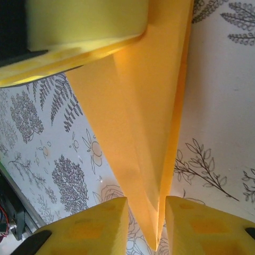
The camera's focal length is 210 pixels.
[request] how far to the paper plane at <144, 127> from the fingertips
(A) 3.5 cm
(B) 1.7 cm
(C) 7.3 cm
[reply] (A)
